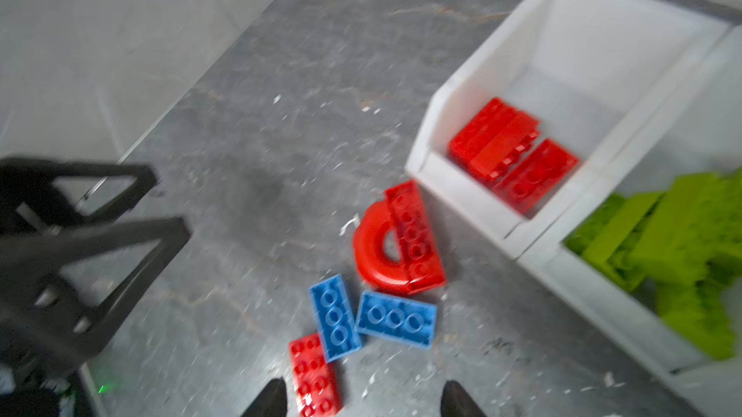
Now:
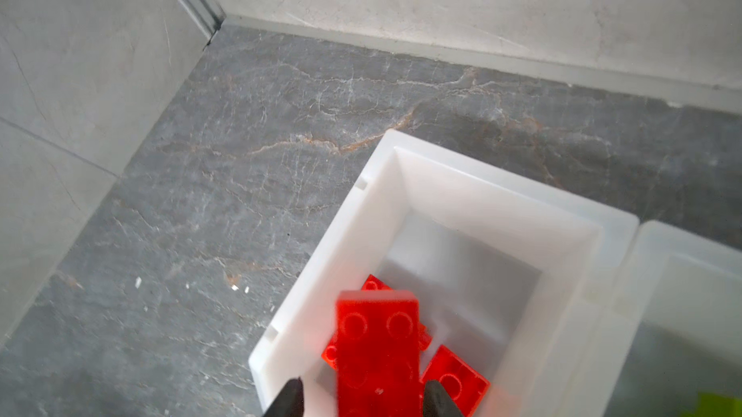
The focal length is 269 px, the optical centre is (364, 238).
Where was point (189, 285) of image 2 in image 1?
[324, 105]
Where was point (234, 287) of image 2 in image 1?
[365, 109]
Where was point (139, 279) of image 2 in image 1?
[278, 97]
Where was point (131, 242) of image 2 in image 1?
[270, 70]
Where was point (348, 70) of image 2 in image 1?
out of view
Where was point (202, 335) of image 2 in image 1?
[335, 138]
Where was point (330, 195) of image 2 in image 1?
[456, 52]
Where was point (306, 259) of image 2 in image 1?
[430, 94]
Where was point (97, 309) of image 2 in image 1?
[239, 115]
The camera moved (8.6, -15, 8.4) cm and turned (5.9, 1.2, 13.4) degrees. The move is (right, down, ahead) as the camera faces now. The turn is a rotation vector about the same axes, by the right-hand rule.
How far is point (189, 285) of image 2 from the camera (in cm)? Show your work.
In image 1: (324, 105)
Lens distortion: small, but non-square pixels can throw off triangulation
Depth ≈ 26.7 cm
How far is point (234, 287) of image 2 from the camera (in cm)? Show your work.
In image 1: (365, 109)
Lens distortion: small, but non-square pixels can throw off triangulation
Depth ≈ 25.0 cm
